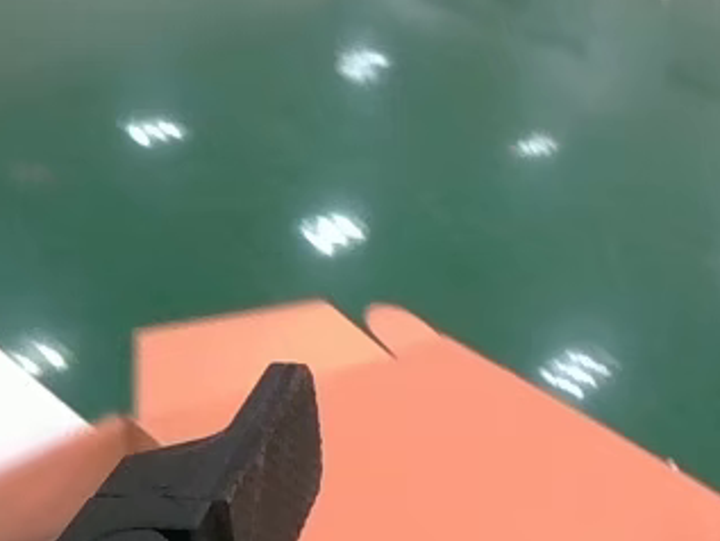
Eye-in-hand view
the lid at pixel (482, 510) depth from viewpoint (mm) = 464
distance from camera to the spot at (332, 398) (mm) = 541
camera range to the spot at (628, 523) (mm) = 473
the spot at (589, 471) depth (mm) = 520
